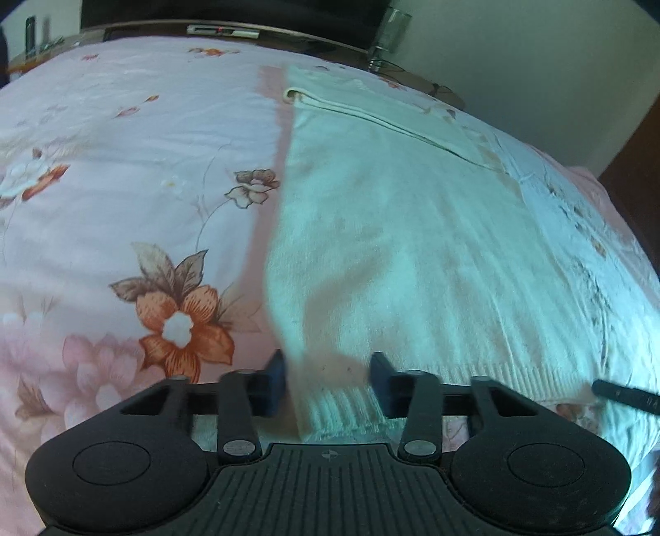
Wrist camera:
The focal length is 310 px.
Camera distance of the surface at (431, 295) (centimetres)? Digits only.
21.5
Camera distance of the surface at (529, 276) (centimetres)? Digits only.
28.4
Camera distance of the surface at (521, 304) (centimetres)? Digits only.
24.9
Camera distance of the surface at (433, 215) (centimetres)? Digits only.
28.1
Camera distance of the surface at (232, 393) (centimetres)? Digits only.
8.5
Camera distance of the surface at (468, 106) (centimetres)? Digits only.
122.3
